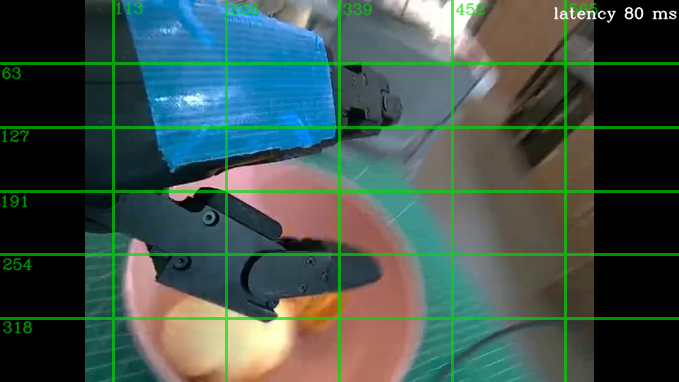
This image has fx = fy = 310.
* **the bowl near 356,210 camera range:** 283 mm.
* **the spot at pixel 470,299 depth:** 371 mm.
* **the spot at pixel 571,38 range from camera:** 2566 mm.
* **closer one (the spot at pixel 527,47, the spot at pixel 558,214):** The spot at pixel 558,214.
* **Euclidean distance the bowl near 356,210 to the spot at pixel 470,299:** 201 mm.
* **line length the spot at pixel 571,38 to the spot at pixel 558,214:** 1598 mm.
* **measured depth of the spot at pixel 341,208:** 288 mm.
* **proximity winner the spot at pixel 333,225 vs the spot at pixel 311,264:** The spot at pixel 311,264.
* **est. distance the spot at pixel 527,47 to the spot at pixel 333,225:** 3534 mm.
